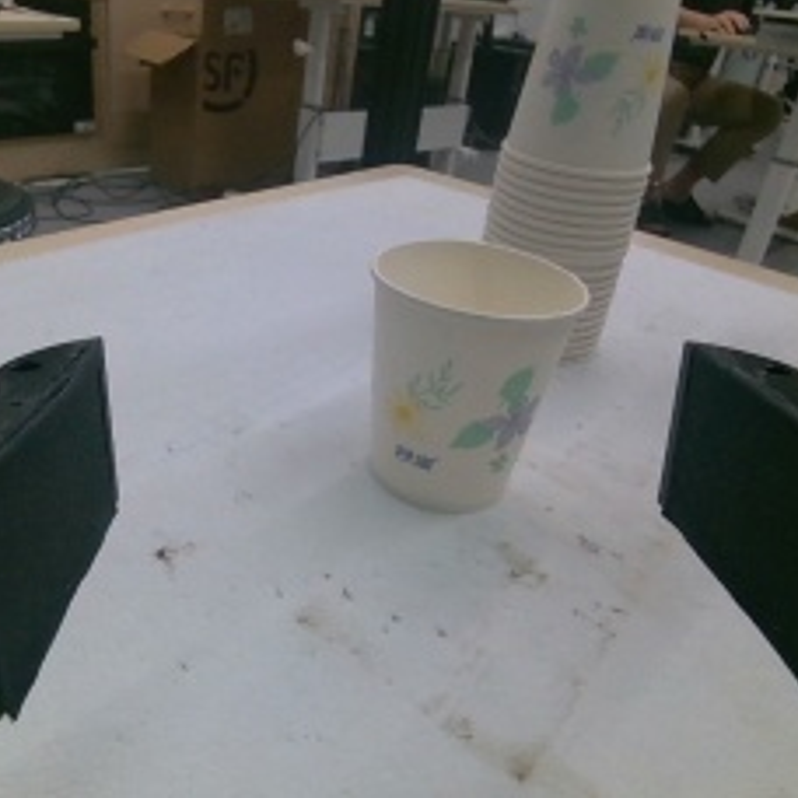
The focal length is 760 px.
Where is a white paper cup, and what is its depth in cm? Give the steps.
Location: (586, 110)
Edge pixels: (533, 57), (664, 82)
Size in the image = sqrt((664 - 533)^2 + (82 - 57)^2) = 133 px
Actual size: about 5.8 cm
Depth = focal length * actual size / size in the image = 760 * 5.8 / 133 = 33.1 cm
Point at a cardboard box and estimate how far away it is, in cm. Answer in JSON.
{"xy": [225, 71], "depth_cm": 255.2}
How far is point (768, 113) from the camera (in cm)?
287.5
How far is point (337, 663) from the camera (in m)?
0.210
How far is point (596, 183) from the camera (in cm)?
34.5
